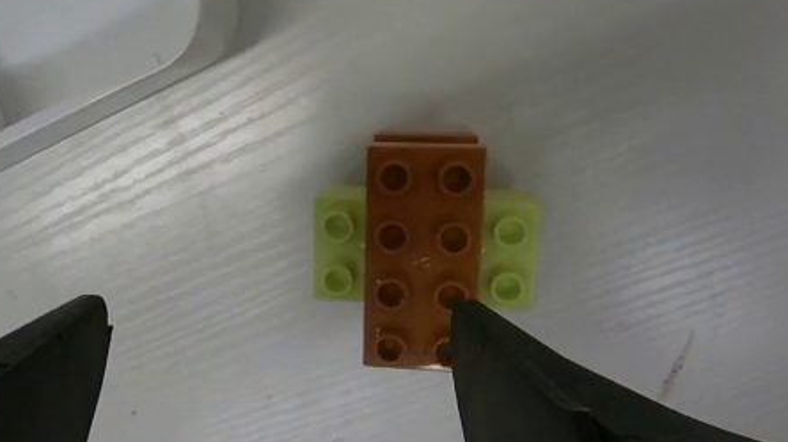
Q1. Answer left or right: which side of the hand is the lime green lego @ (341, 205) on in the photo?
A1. Right.

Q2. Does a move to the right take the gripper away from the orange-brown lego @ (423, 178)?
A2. No.

